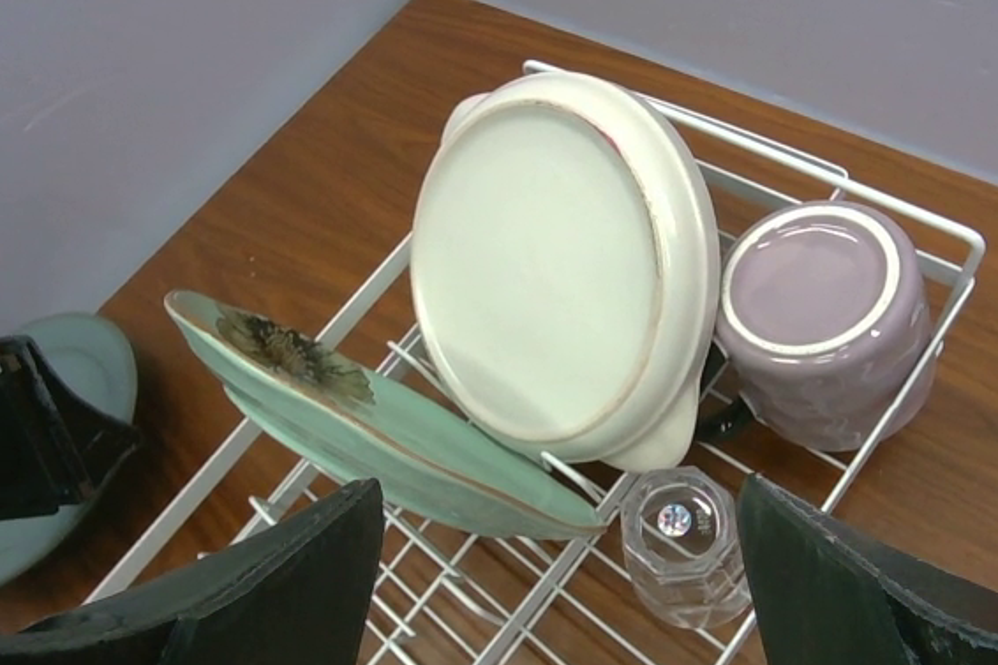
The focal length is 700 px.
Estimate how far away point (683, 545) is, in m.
0.276
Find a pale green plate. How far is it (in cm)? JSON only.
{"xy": [344, 417], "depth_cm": 20.2}
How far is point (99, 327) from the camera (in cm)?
52.9
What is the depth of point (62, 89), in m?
0.534
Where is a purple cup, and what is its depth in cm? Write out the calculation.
Position in the image: (822, 328)
Edge pixels: (728, 255), (907, 375)
Apparent span = sqrt((907 - 728)^2 + (375 - 255)^2) = 216 px
Actual span: about 8.8 cm
Distance = focal length * actual span / apparent span = 700 * 8.8 / 216 = 28.5 cm
